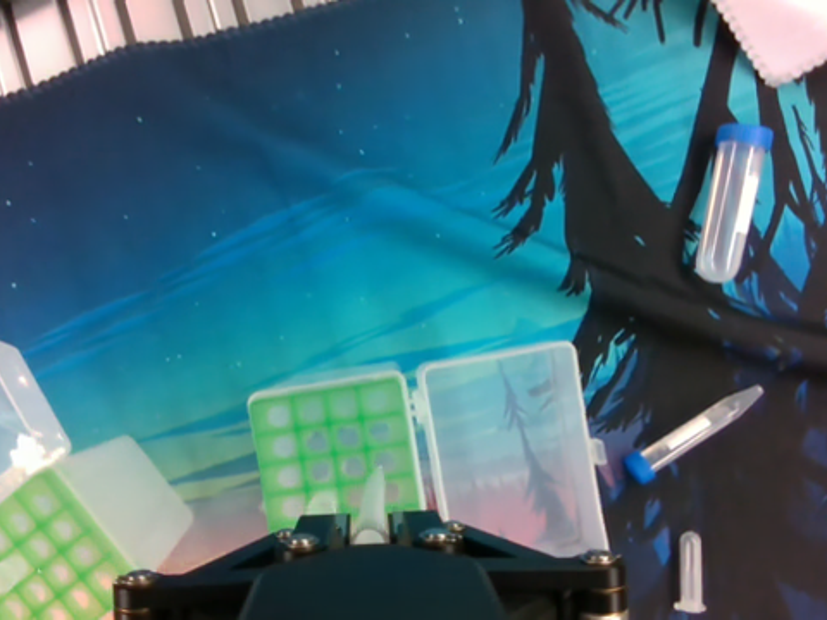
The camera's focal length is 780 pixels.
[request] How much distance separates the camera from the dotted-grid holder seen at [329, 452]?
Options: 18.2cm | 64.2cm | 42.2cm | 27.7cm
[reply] 42.2cm
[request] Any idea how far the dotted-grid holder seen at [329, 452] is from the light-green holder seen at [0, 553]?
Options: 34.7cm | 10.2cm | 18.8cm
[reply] 18.8cm
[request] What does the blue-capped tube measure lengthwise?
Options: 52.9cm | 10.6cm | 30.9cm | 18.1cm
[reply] 10.6cm
